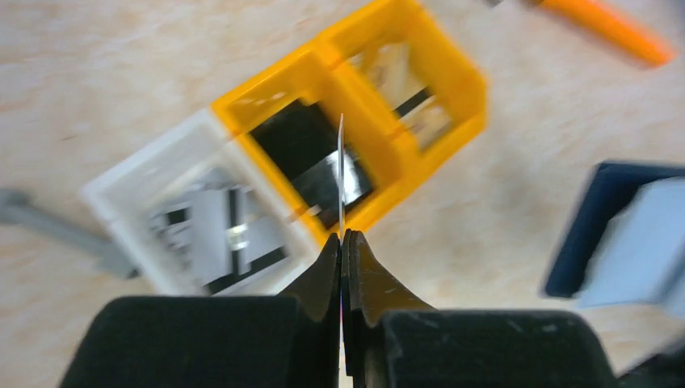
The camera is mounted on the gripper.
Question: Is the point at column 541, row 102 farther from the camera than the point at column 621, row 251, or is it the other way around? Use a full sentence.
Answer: Depth comparison of the point at column 541, row 102 and the point at column 621, row 251: the farther is the point at column 541, row 102.

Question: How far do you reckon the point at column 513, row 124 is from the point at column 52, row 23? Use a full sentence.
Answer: The segment joining the point at column 513, row 124 and the point at column 52, row 23 has a length of 0.545 meters.

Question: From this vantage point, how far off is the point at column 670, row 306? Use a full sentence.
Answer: From the lens, the point at column 670, row 306 is about 0.225 meters away.

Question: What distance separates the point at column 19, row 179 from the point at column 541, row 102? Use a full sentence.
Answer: In the real scene, the point at column 19, row 179 and the point at column 541, row 102 are separated by 0.606 meters, point to point.

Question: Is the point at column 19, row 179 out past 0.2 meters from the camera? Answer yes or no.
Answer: yes

